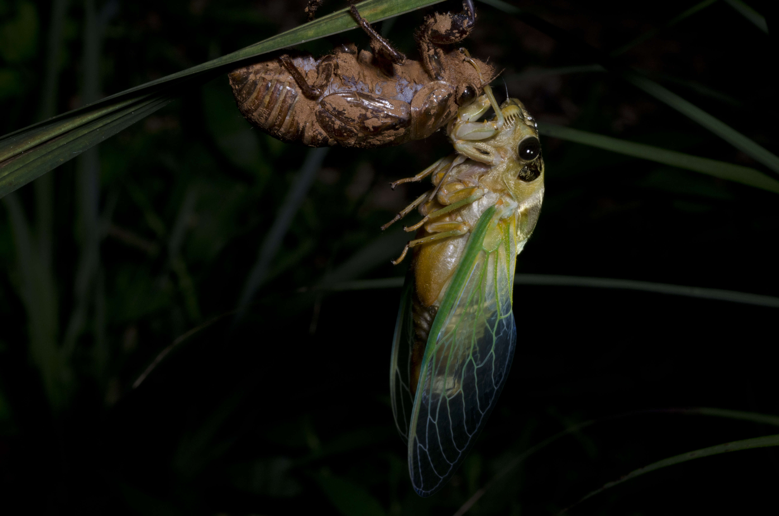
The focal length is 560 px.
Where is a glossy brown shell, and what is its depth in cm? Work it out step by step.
Pixel: (351, 100)
Endpoints: (236, 100), (479, 90)
Size in pixels = √((479 − 236)² + (100 − 90)²) = 243 px
Physical size ≈ 2.4 cm
Depth = focal length × physical size ÷ size in pixels = 560 × 2.4 ÷ 243 = 5.5 cm
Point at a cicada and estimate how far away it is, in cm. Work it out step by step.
Pixel: (462, 285)
Endpoints: (421, 494), (490, 92)
Size in pixels = √((490 − 421)² + (494 − 92)²) = 408 px
Physical size ≈ 5.3 cm
Depth = focal length × physical size ÷ size in pixels = 560 × 5.3 ÷ 408 = 7.3 cm
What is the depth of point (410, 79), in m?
0.058
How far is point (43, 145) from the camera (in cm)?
4.1
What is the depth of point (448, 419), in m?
0.073
